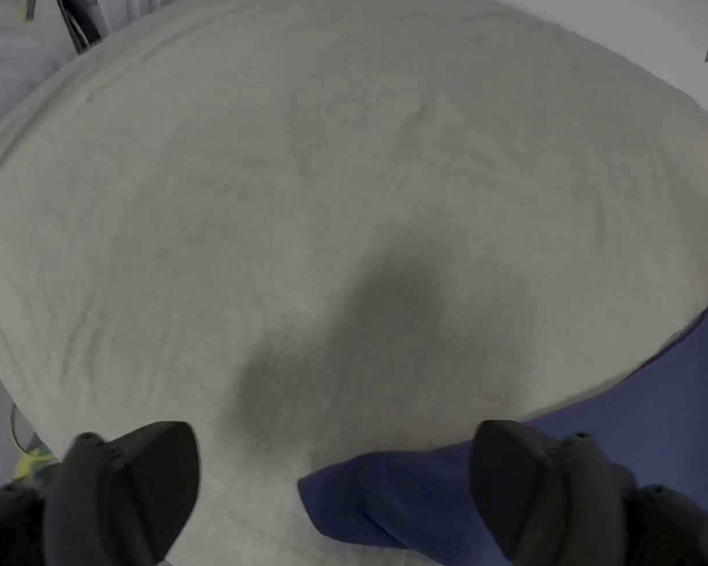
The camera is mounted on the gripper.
Q1. Point <224, 10> — depth?
A1. 0.428 meters

Q2. Point <506, 90> closer than 0.6 meters to the lens? (yes/no)
A2. yes

Q3. Need depth of point <169, 257> from the camera.
A3. 0.181 meters

